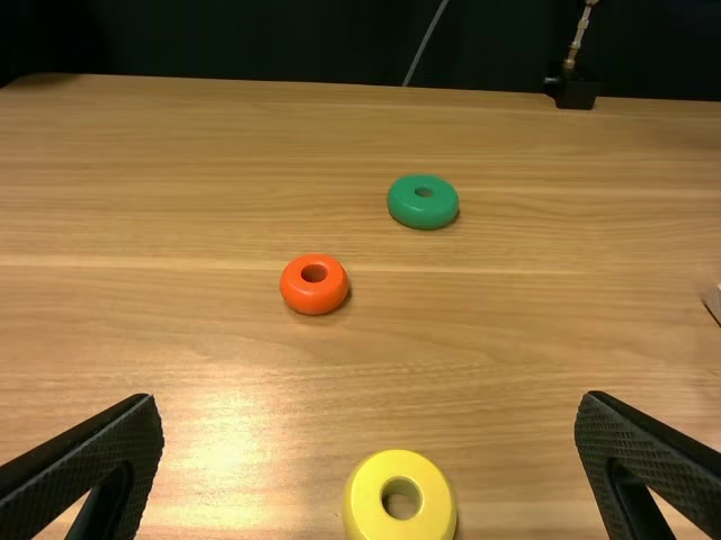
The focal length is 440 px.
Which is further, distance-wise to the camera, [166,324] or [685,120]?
[685,120]

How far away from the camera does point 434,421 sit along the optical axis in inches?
8.97

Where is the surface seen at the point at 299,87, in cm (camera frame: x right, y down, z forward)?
(-8.2, -22.9, 55.6)

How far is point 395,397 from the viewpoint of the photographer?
9.33 inches

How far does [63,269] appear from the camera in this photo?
0.972 ft

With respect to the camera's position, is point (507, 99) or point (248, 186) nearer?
point (248, 186)

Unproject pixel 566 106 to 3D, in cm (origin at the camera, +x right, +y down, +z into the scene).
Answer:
(25.2, -20.2, 54.7)

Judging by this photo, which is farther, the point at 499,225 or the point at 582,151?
the point at 582,151

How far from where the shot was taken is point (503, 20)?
1.812ft

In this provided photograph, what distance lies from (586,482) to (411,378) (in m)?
0.097

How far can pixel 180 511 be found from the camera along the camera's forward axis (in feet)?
0.624

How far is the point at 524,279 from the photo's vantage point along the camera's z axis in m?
0.313

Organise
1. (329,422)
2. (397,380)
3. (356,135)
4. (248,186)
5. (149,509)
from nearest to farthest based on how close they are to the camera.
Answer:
(149,509) < (329,422) < (397,380) < (248,186) < (356,135)

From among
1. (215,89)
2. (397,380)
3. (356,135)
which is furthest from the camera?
(215,89)

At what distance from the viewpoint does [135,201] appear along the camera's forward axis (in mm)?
358

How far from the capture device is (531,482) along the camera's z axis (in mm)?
207

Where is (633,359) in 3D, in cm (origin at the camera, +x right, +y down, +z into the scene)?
(16.3, 5.6, 26.4)

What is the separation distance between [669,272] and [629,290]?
0.046 metres

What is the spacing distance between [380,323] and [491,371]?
0.235ft

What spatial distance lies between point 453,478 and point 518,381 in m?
0.071

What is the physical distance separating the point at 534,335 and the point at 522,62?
0.454 metres

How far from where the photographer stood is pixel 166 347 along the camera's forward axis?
0.833 feet

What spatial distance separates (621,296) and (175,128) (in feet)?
1.434
